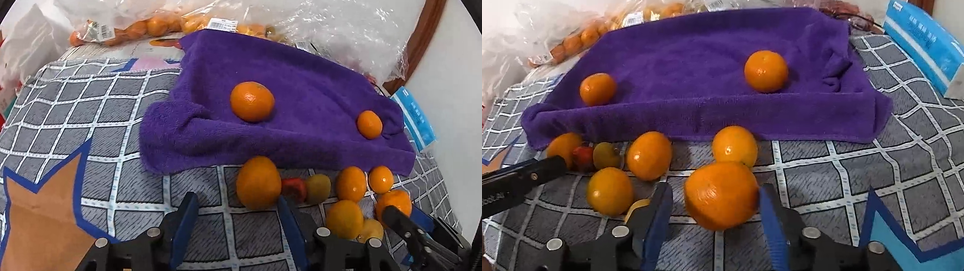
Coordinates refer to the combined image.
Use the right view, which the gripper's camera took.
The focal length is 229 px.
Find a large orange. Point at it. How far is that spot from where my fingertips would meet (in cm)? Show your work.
Where the fingertips would meet: at (716, 193), depth ≈ 12.9 cm
Large orange: at (721, 196), depth ≈ 10.2 cm
Ahead = object depth - fingertip depth = 10.2 - 12.9 = -2.7 cm
Right of the fingertips ≈ 0.2 cm
Down from the fingertips ≈ -0.7 cm
Straight-line distance = √(ahead² + right² + down²) = √((-2.7)² + 0.2² + (-0.7)²) = 2.8 cm
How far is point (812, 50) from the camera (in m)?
0.23
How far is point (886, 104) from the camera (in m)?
0.16
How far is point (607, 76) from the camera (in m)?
0.23
